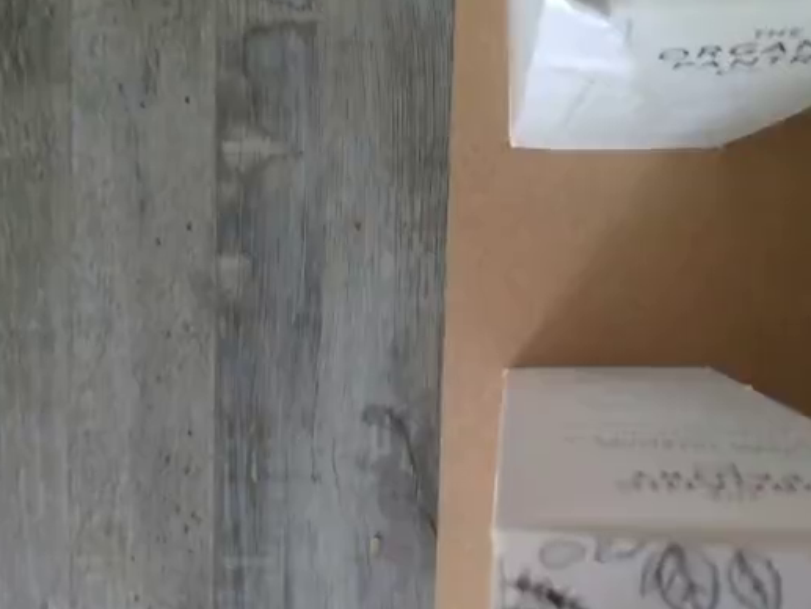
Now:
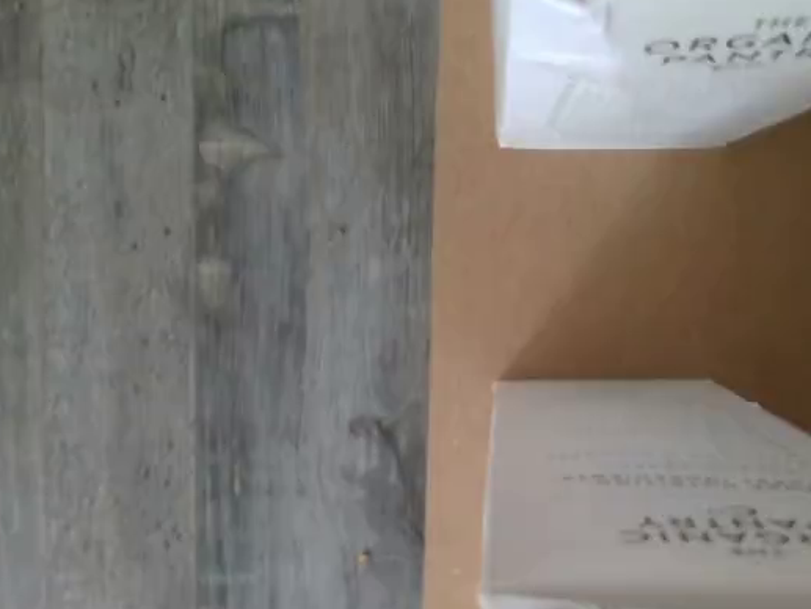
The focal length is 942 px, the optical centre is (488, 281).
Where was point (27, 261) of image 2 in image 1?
[54, 255]
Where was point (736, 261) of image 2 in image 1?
[733, 256]
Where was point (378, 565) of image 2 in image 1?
[389, 549]
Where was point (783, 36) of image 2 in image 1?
[779, 45]
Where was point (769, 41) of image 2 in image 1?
[767, 49]
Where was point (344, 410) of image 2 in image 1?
[357, 399]
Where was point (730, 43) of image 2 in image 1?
[732, 51]
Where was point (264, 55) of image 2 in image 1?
[283, 60]
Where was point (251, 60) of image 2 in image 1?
[271, 64]
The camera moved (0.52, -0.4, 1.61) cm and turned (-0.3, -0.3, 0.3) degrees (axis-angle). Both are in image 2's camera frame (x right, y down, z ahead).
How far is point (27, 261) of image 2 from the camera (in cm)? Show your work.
In image 1: (54, 255)
Lens distortion: small
Corrected for the turn = (54, 255) rotated by (0.3, 0.3, -0.3) degrees = (60, 252)
Parallax in x = 60 − 27 = 33 px
Pixels from centre = 60 − 488 = -428 px
Depth = (focal length × move right − pixels from centre × move ahead) ÷ parallax = (942 × 0.52 − (-428) × 1.61) ÷ 33 = (489.84 − (-689.08)) ÷ 33 = 1178.92 ÷ 33 = 35.7 cm
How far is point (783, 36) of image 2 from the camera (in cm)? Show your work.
In image 1: (779, 45)
Lens distortion: small
Corrected for the turn = (779, 45) rotated by (0.3, 0.3, -0.3) degrees = (784, 38)
Parallax in y = 38 − 36 = 2 px, too small to triangulate
Depth ≈ 11.5 cm
